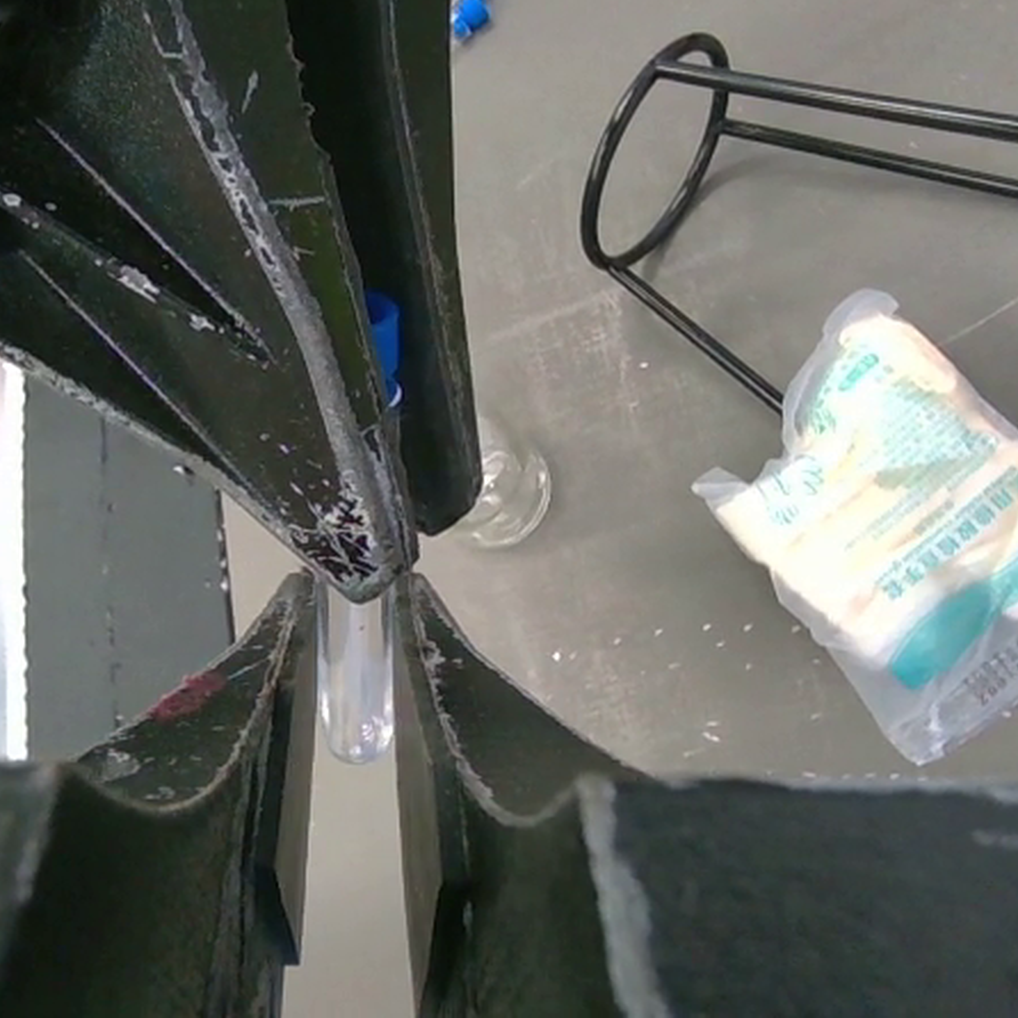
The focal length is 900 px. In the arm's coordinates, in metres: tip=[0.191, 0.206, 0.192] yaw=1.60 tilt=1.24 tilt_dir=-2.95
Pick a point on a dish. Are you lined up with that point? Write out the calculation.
Dish: at (507, 496)
Where the gripper would land if it went straight down: (593, 695)
Gap right in the image: about -0.025 m
Gap up in the image: about 0.073 m
Image right, in the arm's axes = (cos(yaw), sin(yaw)) = (cos(1.60), sin(1.60)) = (-0.029, 1.000)
Image up, in the arm's axes = (-sin(yaw), cos(yaw)) = (-1.000, -0.029)
Move = gap right * image right + gap up * image up = -0.025 * (-0.029, 1.000) + 0.073 * (-1.000, -0.029) = (-0.072, -0.027) m
Goal = tip + move = (0.191, 0.206) + (-0.072, -0.027) = (0.119, 0.179) m
Length of the move = sqrt((-0.072)^2 + (-0.027)^2) = 0.077 m
Lined up (within 0.02 m)? 0.077 >= 0.02, so no
